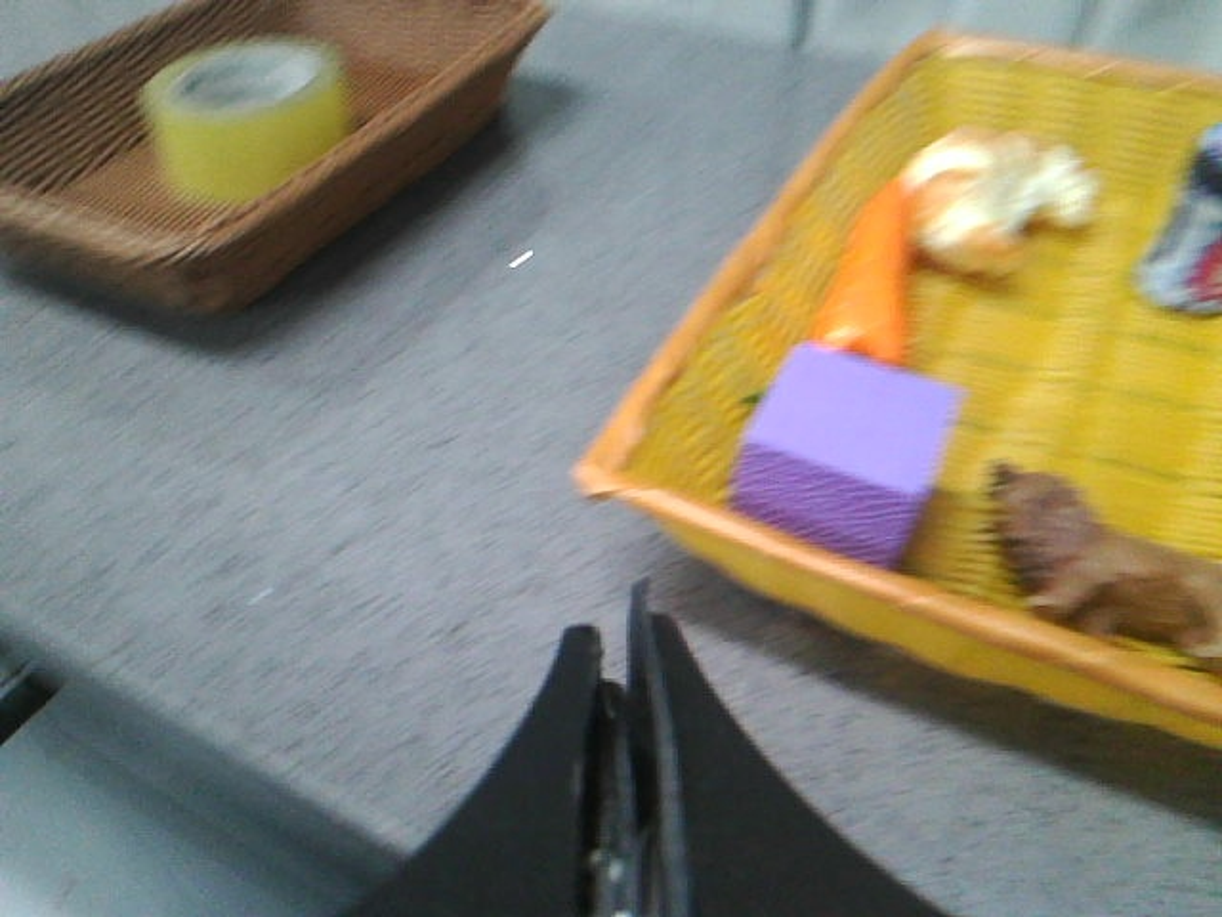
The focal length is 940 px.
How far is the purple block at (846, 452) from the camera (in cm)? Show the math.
Actual size ≈ 6.0 cm
Edges: (751, 421), (932, 481)
Apparent size = √((932 − 751)² + (481 − 421)²) = 191 px
Distance = focal length × actual size / apparent size = 940 × 6.0 / 191 = 29.5 cm
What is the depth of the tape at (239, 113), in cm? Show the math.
Actual size ≈ 11.4 cm
Edges: (153, 145), (344, 91)
Apparent size = √((344 − 153)² + (145 − 91)²) = 198 px
Distance = focal length × actual size / apparent size = 940 × 11.4 / 198 = 54.1 cm
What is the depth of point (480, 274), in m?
0.519
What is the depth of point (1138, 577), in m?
0.307
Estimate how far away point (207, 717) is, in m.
0.324
